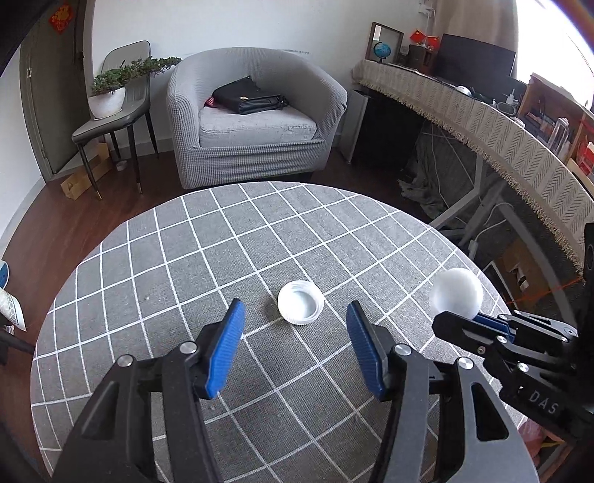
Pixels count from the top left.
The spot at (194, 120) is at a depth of 26 in.
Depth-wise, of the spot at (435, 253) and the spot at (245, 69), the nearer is the spot at (435, 253).
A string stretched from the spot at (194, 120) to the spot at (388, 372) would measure 34 in.
